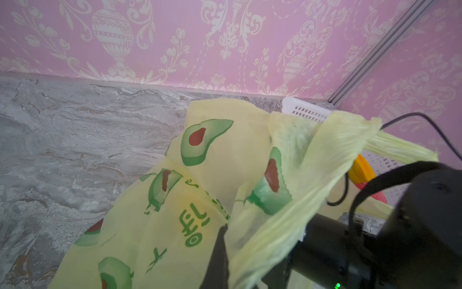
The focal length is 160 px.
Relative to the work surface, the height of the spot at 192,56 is 0.084m.
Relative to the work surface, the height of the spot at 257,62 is 0.101m.
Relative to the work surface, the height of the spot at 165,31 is 0.133m.
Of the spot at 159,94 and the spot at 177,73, the spot at 177,73 is higher.
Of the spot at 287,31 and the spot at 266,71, the spot at 287,31 is higher.
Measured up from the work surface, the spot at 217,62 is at 0.081m.
